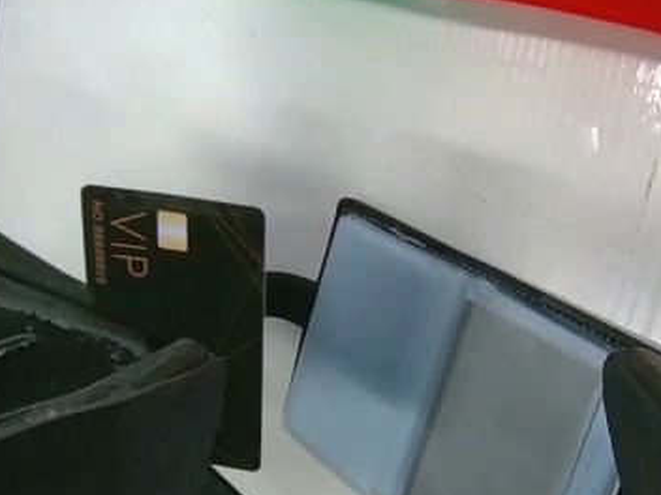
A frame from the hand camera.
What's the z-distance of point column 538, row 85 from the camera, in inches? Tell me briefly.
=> About 9 inches from the camera.
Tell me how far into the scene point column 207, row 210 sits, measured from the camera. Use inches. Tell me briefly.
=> I'd say 8 inches.
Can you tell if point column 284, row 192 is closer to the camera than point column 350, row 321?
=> No.
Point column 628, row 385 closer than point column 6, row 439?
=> No.
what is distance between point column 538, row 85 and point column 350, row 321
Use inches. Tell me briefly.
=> I'd say 4 inches.
